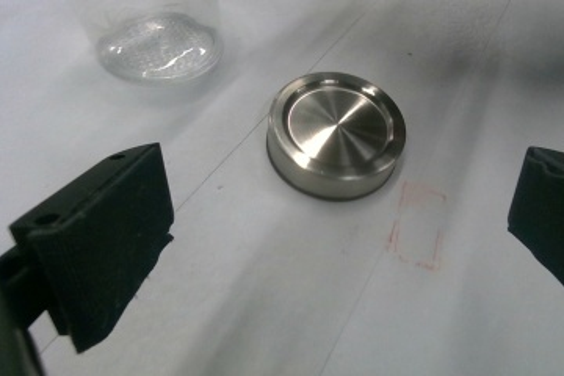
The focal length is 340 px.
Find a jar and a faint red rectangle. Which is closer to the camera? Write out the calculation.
Jar: at (159, 49), depth ≈ 21.0 cm
Faint red rectangle: at (417, 227), depth ≈ 17.1 cm
Compare the depths: 17.1 < 21.0
Closer to the camera: faint red rectangle
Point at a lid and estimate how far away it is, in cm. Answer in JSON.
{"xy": [337, 133], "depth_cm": 17.2}
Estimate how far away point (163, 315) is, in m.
0.135
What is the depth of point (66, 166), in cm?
16.2
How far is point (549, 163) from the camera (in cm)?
7.3
